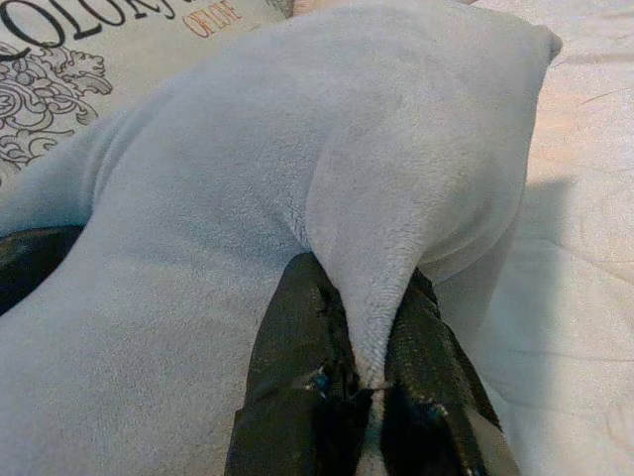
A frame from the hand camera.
the spot at pixel (459,173) depth	3.2 in
farther from lens, the spot at pixel (225,129) or the spot at pixel (589,456)	the spot at pixel (589,456)
the spot at pixel (549,186) minus the spot at pixel (73,356) depth	10.2 in
d(the spot at pixel (73,356), the spot at pixel (574,290))	11.1 in
the spot at pixel (539,303) distance from lens	10.4 in
